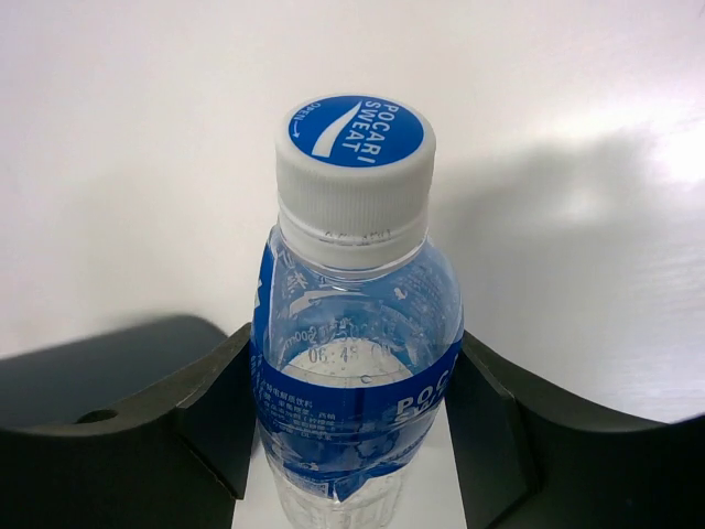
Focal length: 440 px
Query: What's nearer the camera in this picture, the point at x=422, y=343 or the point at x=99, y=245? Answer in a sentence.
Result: From the camera's viewpoint, the closer of the point at x=422, y=343 and the point at x=99, y=245 is the point at x=422, y=343.
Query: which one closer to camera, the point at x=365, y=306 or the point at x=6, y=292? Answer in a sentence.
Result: Between the point at x=365, y=306 and the point at x=6, y=292, the one that comes first in depth is the point at x=365, y=306.
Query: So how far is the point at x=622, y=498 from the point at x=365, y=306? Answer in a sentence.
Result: The segment joining the point at x=622, y=498 and the point at x=365, y=306 has a length of 59 mm.
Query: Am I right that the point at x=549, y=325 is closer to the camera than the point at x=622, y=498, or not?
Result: No.
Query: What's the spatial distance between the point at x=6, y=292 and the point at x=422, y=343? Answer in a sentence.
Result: The vector from the point at x=6, y=292 to the point at x=422, y=343 has a length of 677 mm.
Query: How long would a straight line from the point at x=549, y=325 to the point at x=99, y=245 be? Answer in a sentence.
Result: The distance from the point at x=549, y=325 to the point at x=99, y=245 is 426 mm.
